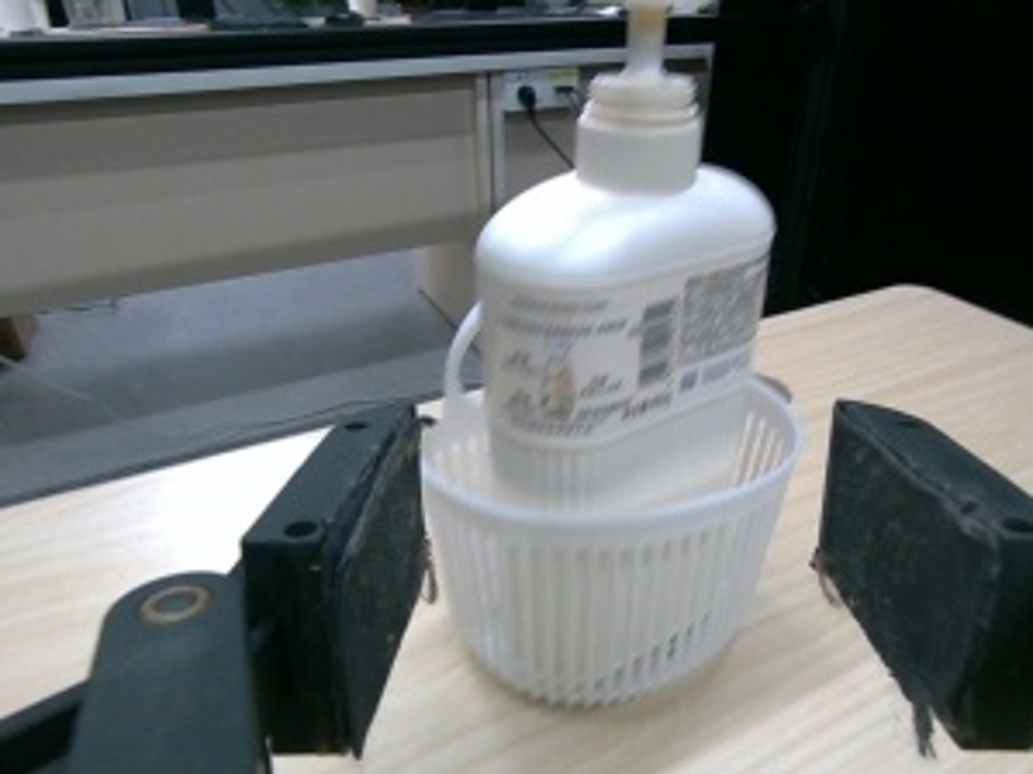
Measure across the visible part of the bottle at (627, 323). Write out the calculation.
Physical size ≈ 13.1 cm
Opposite edges: (614, 73), (638, 504)
Size in the image = √((638 − 614)² + (504 − 73)²) = 432 px
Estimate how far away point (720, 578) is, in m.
0.27
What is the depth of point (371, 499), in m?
0.08
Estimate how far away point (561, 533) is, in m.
0.23
